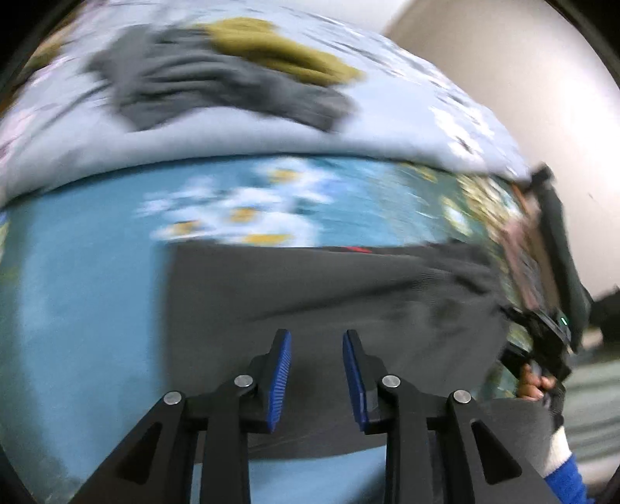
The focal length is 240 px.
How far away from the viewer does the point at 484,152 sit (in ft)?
1.51

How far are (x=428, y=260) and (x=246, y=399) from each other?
0.876ft

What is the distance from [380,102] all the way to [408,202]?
0.650 feet

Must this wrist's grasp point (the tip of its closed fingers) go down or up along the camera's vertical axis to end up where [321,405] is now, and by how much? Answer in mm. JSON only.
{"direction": "down", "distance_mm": 74}

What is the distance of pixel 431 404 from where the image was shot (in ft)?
0.22

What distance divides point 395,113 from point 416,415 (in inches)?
16.89

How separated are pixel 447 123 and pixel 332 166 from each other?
0.38 metres

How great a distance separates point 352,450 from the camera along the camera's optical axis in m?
0.17

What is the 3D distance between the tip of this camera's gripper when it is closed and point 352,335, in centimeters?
2.6

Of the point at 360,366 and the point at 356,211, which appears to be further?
the point at 356,211

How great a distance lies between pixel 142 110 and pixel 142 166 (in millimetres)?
65

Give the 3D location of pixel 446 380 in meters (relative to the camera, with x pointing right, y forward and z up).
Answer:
(0.151, 0.224, -0.124)

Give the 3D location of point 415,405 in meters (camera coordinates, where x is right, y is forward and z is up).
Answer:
(0.033, 0.064, -0.043)

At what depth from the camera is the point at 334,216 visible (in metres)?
0.26

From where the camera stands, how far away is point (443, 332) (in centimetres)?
24.4

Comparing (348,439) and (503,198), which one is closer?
(348,439)

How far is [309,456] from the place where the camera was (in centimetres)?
16.0

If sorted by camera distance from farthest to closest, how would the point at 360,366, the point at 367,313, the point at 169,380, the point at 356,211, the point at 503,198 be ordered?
the point at 503,198, the point at 356,211, the point at 367,313, the point at 169,380, the point at 360,366

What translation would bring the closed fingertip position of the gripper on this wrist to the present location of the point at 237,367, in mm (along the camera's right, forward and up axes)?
(-60, 41, -40)

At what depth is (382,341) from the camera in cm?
21.4

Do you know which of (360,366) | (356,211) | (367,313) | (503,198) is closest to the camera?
(360,366)

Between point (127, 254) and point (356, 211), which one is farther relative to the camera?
point (356, 211)

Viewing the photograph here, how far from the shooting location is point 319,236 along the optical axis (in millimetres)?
243

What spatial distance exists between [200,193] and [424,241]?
281 millimetres

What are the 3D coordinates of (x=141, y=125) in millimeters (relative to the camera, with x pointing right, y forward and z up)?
(-179, 162, 152)

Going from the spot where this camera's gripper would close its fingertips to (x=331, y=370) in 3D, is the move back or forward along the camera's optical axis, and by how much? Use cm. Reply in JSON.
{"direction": "forward", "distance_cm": 5.7}

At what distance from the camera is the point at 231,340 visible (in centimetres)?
17.9
